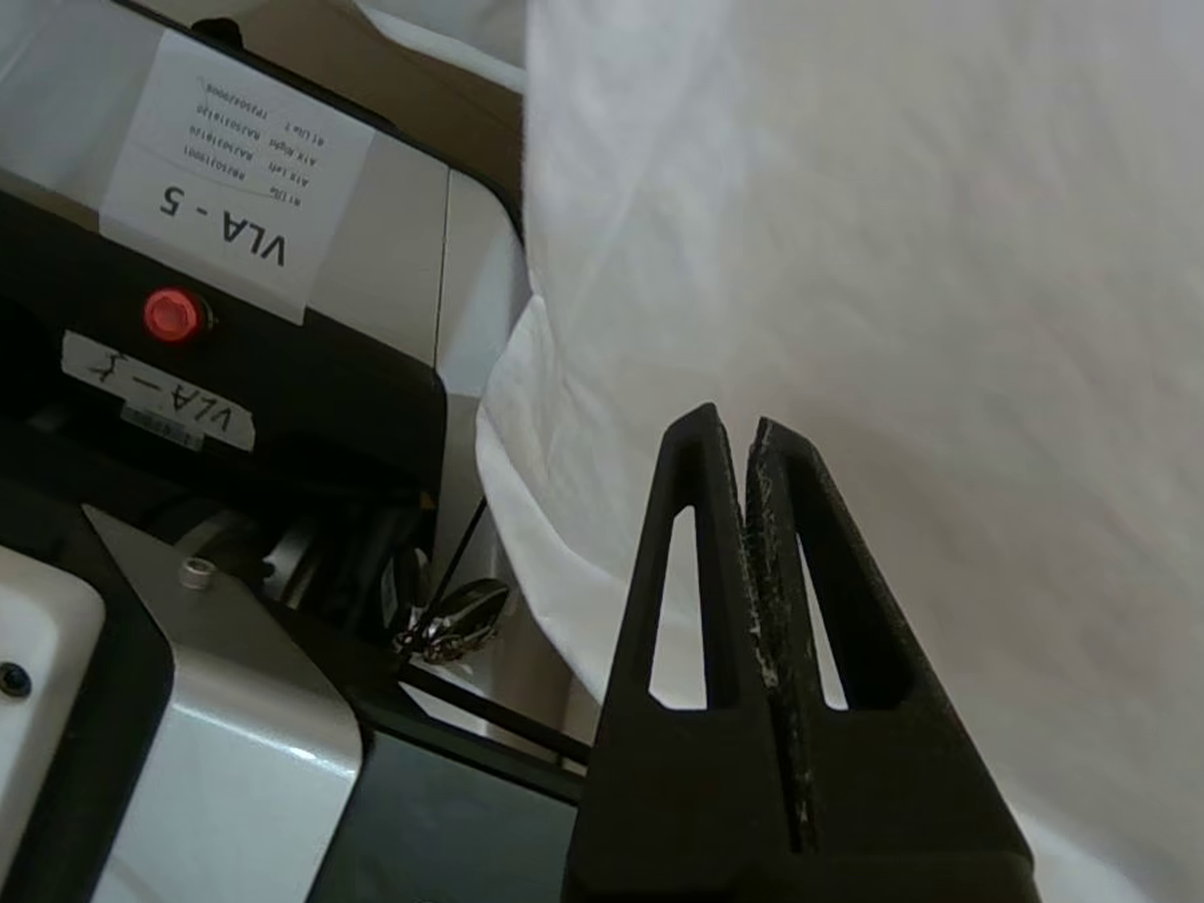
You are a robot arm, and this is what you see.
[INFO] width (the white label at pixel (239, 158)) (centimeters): 10.8
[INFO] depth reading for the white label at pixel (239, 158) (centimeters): 40.7
